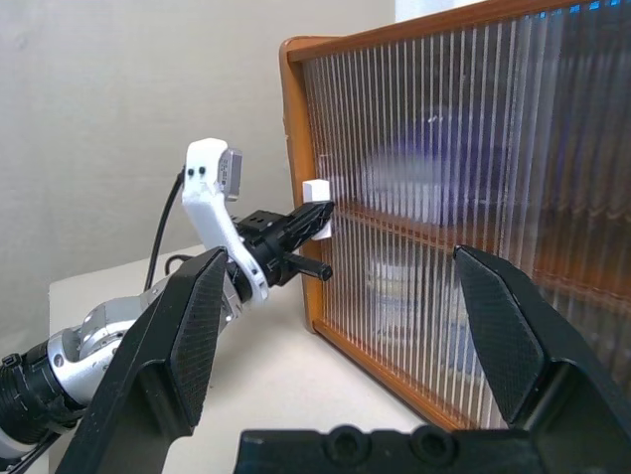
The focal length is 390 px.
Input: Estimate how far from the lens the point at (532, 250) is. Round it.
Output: Close to 0.21 metres.
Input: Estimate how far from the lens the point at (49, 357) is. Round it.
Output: Close to 0.26 metres.
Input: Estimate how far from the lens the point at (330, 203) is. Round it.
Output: Close to 0.35 metres.
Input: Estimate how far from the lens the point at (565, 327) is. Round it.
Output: Close to 0.07 metres.
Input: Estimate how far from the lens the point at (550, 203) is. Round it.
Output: Close to 0.20 metres.
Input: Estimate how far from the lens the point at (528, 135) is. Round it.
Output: Close to 0.20 metres.
